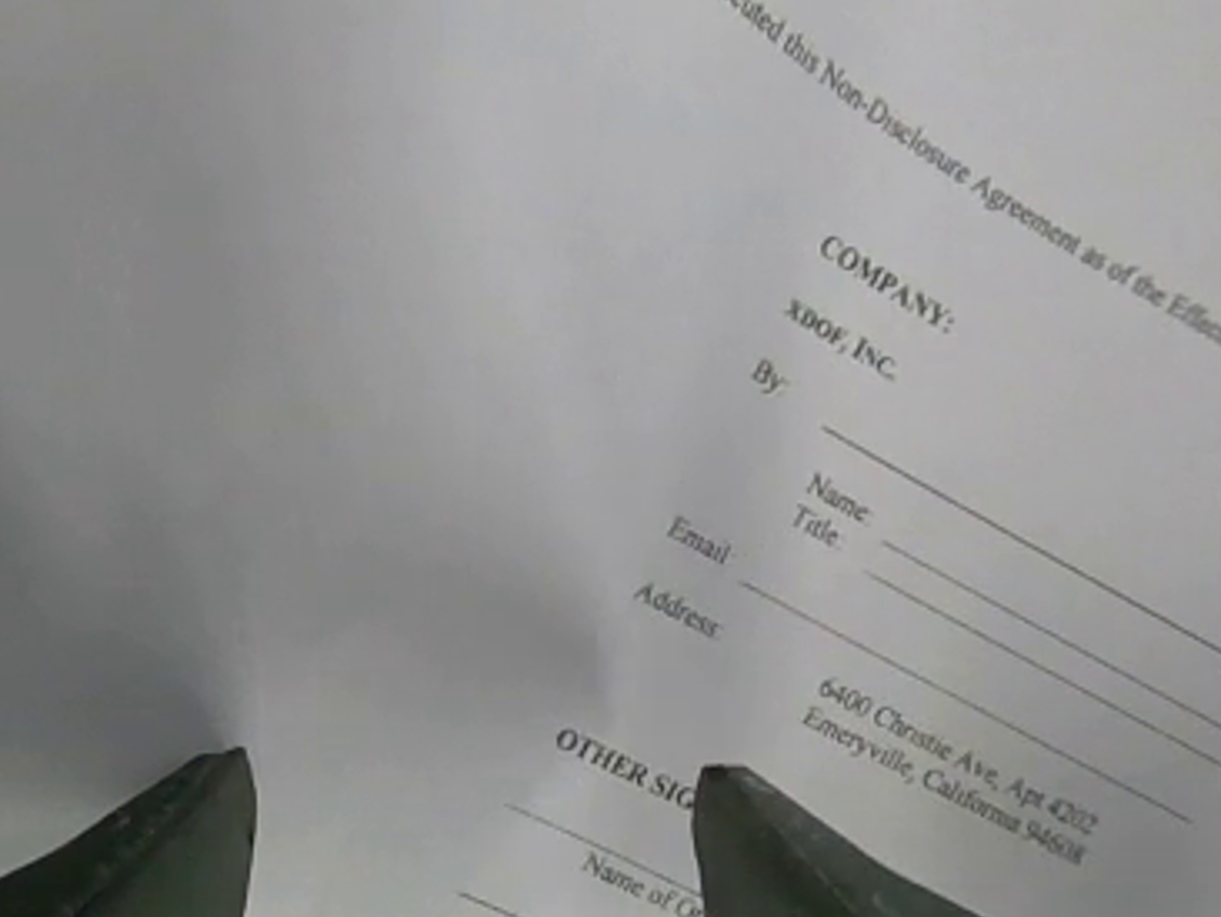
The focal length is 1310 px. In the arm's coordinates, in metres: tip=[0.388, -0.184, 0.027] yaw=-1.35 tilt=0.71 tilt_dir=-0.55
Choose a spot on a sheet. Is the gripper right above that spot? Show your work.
Sheet: at (502, 325)
Going straight down, the gripper lands at: (397, 739)
Gap right in the picture ≈ 0.013 m
Gap up in the picture ≈ 0.050 m
Picture right, in the arm's axes = (cos(yaw), sin(yaw)) = (cos(-1.35), sin(-1.35)) = (0.219, -0.976)
Picture up, in the arm's axes = (-sin(yaw), cos(yaw)) = (0.976, 0.219)
Move = gap right · picture right + gap up · picture up = 0.013 · (0.219, -0.976) + 0.050 · (0.976, 0.219) = (0.052, -0.002) m
New position = tip + move = (0.388, -0.184) + (0.052, -0.002) = (0.440, -0.186) m
Length of the move = √(0.052² + (-0.002)²) = 0.052 m
Lined up (within 0.02 m)? 0.052 ≥ 0.02, so no
